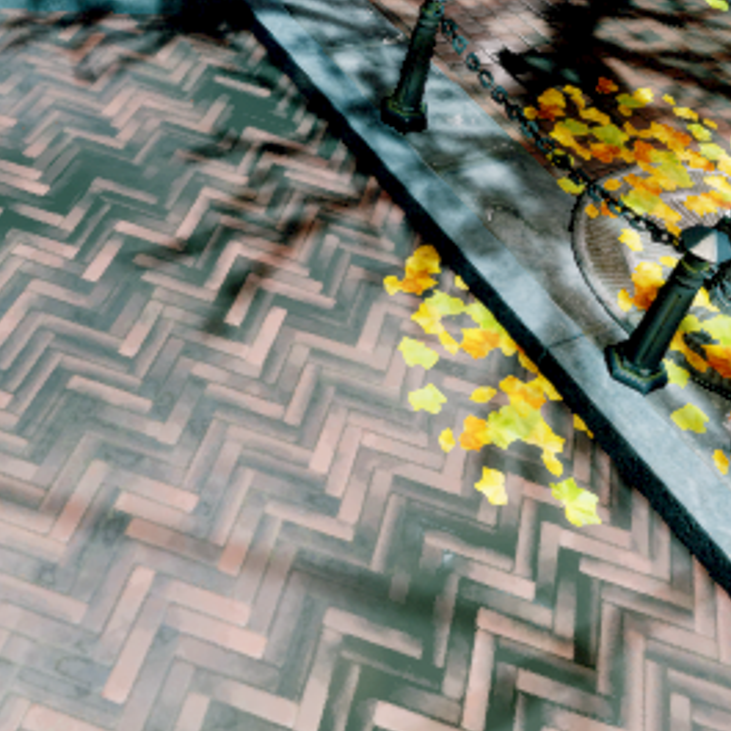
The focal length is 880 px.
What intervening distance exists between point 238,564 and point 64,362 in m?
1.15

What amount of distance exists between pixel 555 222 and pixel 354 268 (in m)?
1.15

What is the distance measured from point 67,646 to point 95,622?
0.37 feet

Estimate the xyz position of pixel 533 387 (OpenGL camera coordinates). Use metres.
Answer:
(0.75, -0.07, -4.09)

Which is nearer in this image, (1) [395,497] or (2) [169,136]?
(1) [395,497]

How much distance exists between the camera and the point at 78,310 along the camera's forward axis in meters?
3.87

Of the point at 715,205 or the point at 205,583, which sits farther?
the point at 715,205

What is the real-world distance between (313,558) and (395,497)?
0.43 metres

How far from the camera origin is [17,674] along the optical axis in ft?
9.52

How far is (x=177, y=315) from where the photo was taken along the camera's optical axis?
3.96 m

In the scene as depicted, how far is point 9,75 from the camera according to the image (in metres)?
4.85

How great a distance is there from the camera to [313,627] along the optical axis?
3.20 meters

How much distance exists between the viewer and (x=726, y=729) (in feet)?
10.8

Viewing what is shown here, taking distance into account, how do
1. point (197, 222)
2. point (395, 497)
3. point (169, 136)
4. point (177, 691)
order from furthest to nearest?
point (169, 136), point (197, 222), point (395, 497), point (177, 691)

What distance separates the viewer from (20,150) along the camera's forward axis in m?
4.46

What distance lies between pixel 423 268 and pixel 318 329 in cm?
71

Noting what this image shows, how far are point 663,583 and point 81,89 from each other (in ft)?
12.8

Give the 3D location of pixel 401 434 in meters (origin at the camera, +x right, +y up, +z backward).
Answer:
(0.14, -0.26, -3.79)

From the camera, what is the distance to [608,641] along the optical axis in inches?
134

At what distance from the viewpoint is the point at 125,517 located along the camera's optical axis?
3.30 m

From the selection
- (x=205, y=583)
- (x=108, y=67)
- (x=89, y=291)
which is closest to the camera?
(x=205, y=583)

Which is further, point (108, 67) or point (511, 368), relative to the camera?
point (108, 67)

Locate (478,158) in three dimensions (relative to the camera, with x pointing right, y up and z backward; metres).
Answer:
(0.64, 1.20, -4.93)
